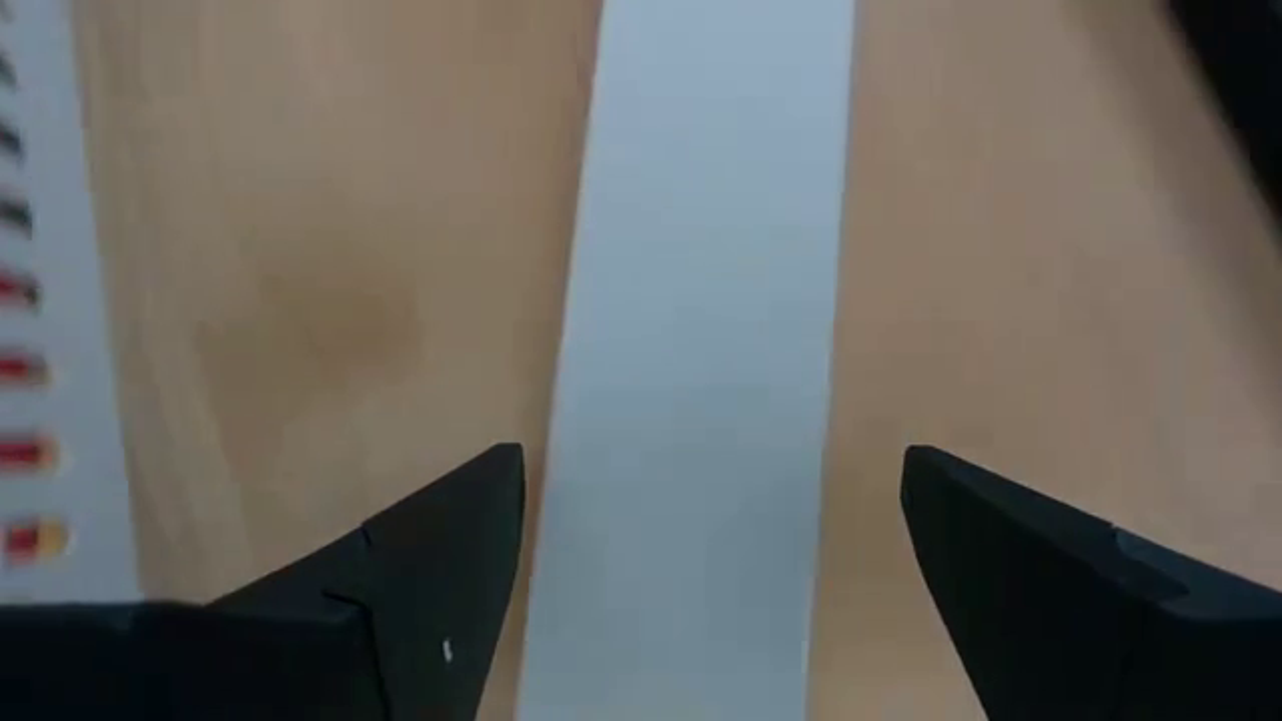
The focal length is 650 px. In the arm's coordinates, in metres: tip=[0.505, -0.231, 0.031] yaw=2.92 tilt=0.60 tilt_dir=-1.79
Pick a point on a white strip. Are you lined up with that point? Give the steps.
White strip: at (678, 527)
Where the gripper would land if lowered straight down: (697, 482)
Error right in the image: about -0.004 m
Error up in the image: about -0.009 m
Image right, in the arm's axes = (cos(yaw), sin(yaw)) = (cos(2.92), sin(2.92)) = (-0.976, 0.220)
Image up, in the arm's axes = (-sin(yaw), cos(yaw)) = (-0.220, -0.976)
Move = error right * image right + error up * image up = -0.004 * (-0.976, 0.220) + (-0.009) * (-0.220, -0.976) = (0.006, 0.008) m
New position = tip + move = (0.505, -0.231) + (0.006, 0.008) = (0.511, -0.223) m
Length of the move = sqrt(0.006^2 + 0.008^2) = 0.010 m
Lined up (within 0.02 m)? 0.010 < 0.02, so yes
